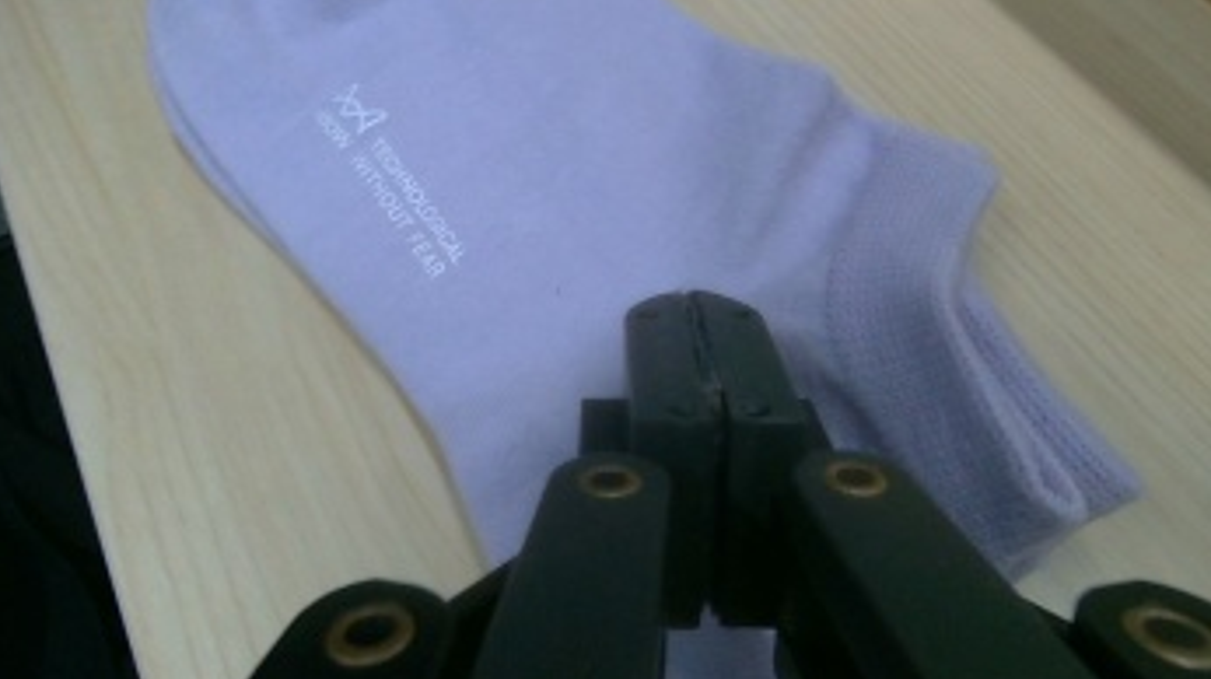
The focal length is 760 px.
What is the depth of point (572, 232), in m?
0.11
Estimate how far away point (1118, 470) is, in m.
0.09
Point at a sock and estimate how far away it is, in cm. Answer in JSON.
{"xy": [516, 155], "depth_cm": 12.0}
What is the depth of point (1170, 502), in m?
0.10
